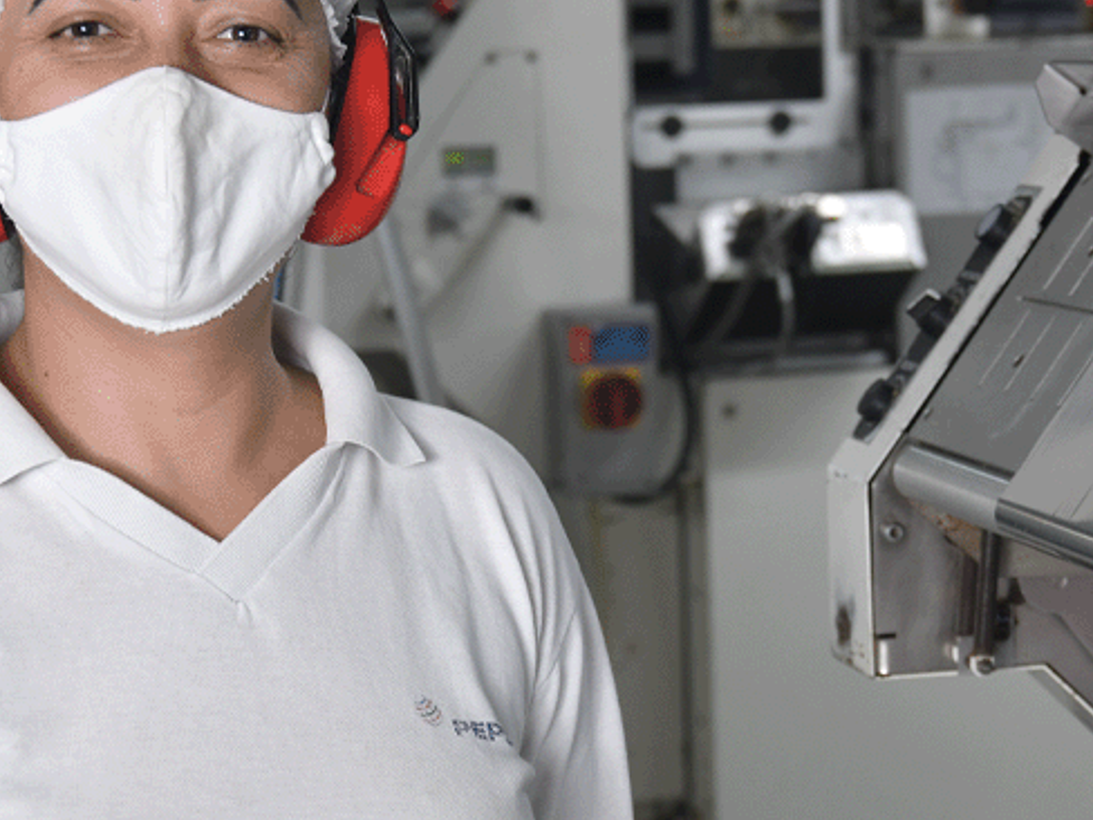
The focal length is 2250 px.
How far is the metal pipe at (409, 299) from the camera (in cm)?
272.9
